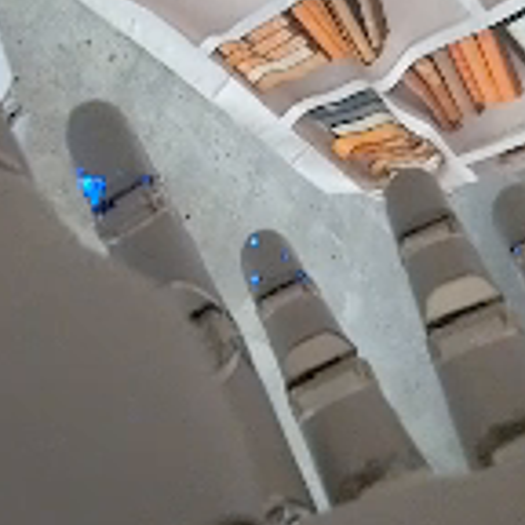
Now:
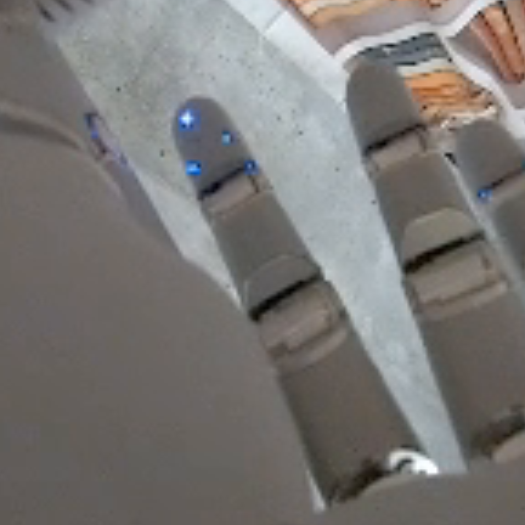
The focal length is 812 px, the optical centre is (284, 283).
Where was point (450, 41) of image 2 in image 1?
[387, 95]
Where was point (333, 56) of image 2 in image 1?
[281, 119]
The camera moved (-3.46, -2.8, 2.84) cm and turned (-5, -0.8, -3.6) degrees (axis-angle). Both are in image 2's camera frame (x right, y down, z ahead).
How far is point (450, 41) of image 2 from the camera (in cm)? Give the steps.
Same point in image 1: (387, 95)
Lens distortion: small, but non-square pixels can throw off triangulation
Depth by eye: about 87.7 cm
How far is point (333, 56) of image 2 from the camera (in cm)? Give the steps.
Same point in image 1: (281, 119)
Lens distortion: small, but non-square pixels can throw off triangulation
Depth by eye: about 98.5 cm
